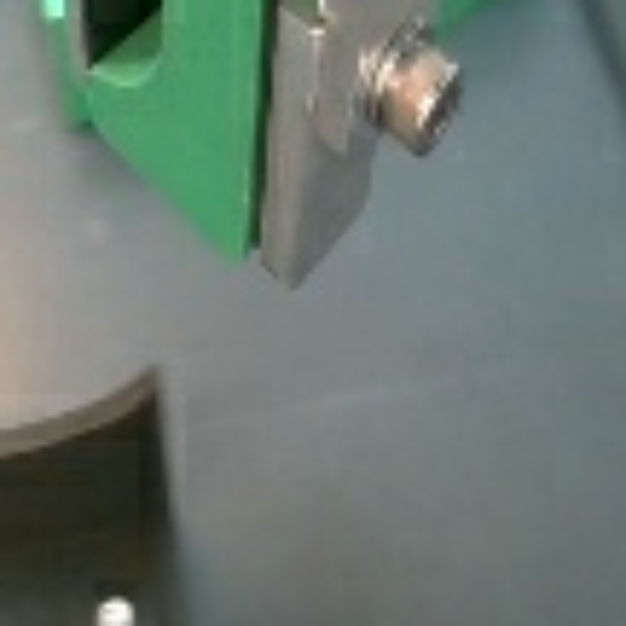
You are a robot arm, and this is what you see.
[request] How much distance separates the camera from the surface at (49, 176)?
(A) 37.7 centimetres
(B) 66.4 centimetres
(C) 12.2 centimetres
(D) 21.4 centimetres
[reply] A
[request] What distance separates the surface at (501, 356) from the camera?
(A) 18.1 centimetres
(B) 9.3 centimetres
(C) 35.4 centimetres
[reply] C
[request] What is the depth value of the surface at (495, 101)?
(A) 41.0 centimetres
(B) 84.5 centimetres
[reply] A
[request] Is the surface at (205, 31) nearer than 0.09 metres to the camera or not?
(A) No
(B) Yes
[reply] A
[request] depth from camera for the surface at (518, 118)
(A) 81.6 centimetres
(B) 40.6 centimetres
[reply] B
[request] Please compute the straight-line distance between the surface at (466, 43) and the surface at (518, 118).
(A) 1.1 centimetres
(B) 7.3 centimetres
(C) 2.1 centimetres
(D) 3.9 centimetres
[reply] D
